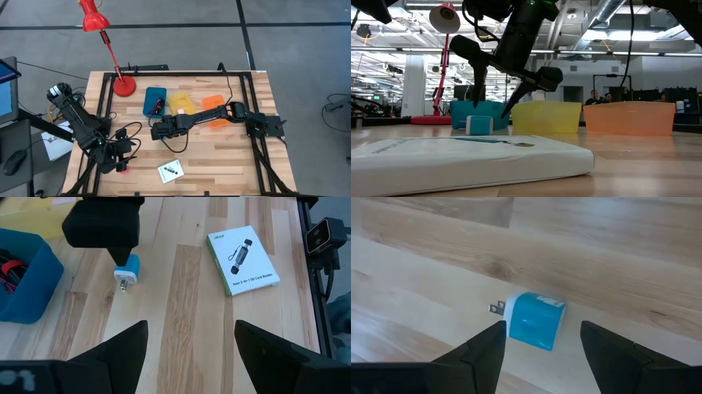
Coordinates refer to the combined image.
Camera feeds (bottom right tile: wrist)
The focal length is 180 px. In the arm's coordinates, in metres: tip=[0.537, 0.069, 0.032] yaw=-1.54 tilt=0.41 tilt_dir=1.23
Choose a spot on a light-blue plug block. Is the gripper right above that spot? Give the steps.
Light-blue plug block: at (535, 319)
Spot straight below the gripper: (548, 320)
Error right in the picture ≈ -0.009 m
Error up in the picture ≈ -0.001 m
Picture right, in the arm's axes = (cos(yaw), sin(yaw)) = (cos(-1.54), sin(-1.54)) = (0.031, -1.000)
Picture up, in the arm's axes = (-sin(yaw), cos(yaw)) = (1.000, 0.031)
Move = error right × picture right + error up × picture up = -0.009 × (0.031, -1.000) + (-0.001) × (1.000, 0.031) = (-0.001, 0.009) m
New position = tip + move = (0.537, 0.069) + (-0.001, 0.009) = (0.536, 0.078) m
Distance to move = √((-0.001)² + 0.009²) = 0.009 m
Lined up (within 0.02 m)? 0.009 < 0.02, so yes
